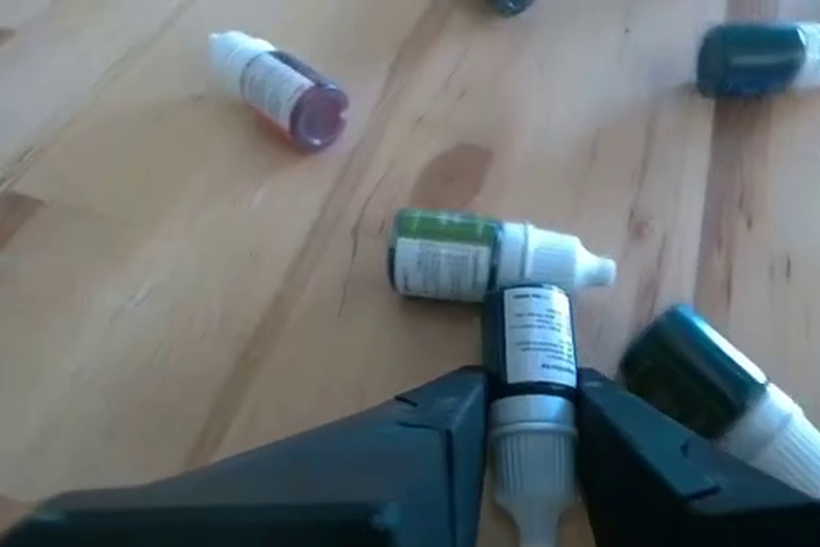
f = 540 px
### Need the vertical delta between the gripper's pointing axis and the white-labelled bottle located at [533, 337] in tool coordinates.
up: 1.4 cm

